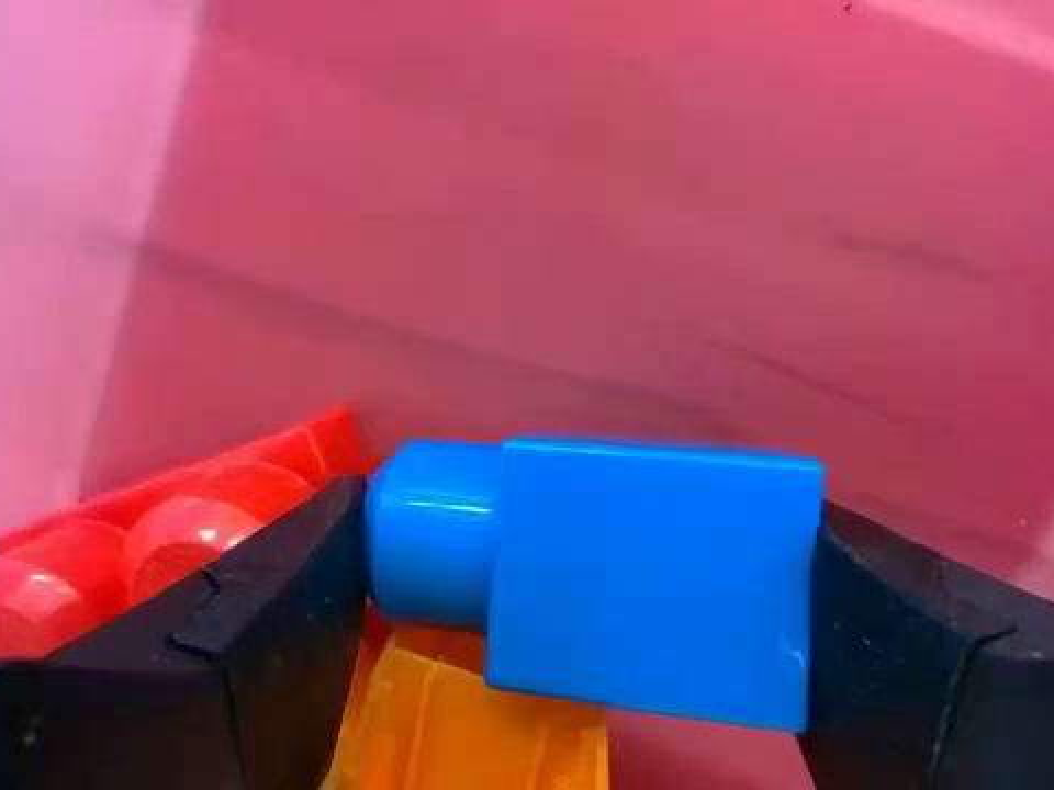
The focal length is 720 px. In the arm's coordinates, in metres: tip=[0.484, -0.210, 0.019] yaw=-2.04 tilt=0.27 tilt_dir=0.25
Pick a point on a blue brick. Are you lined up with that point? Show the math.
Blue brick: at (644, 576)
Going straight down, the gripper lands at: (567, 515)
Offset right in the image ~ 0.011 m
Offset up in the image ~ 0.001 m
Image right, in the arm's axes = (cos(yaw), sin(yaw)) = (cos(-2.04), sin(-2.04)) = (-0.452, -0.892)
Image up, in the arm's axes = (-sin(yaw), cos(yaw)) = (0.892, -0.452)
Move = offset right * image right + offset up * image up = 0.011 * (-0.452, -0.892) + 0.001 * (0.892, -0.452) = (-0.004, -0.010) m
Goal = tip + move = (0.484, -0.210) + (-0.004, -0.010) = (0.480, -0.220) m
Length of the move = sqrt((-0.004)**2 + (-0.010)**2) = 0.011 m
Lined up (within 0.02 m)? 0.011 < 0.02, so yes
